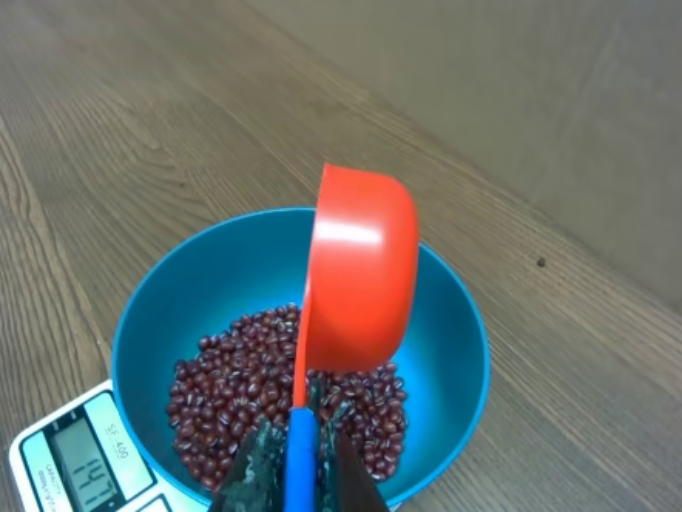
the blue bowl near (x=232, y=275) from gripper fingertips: 20.8 cm.
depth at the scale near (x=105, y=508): 25.4 cm.
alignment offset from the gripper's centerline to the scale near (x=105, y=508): Left: 10.8 cm, down: 14.3 cm.
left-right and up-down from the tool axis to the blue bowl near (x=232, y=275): Left: 5.0 cm, down: 5.1 cm.
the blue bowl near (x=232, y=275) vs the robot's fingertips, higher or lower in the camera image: Higher.
